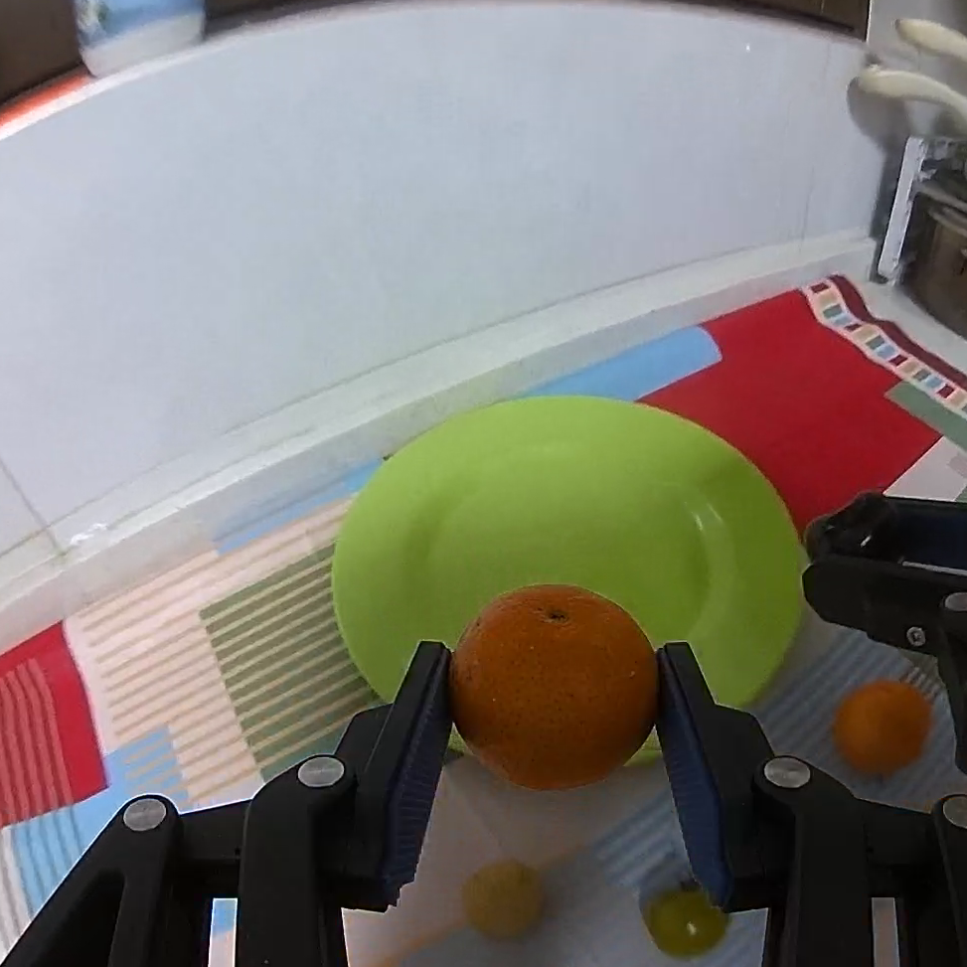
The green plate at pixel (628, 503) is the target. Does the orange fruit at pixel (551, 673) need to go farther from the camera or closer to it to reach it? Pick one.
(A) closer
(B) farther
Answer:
B
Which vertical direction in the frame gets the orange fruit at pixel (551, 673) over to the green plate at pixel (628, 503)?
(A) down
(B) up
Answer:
B
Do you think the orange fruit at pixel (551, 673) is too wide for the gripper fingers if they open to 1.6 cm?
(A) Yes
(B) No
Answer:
A
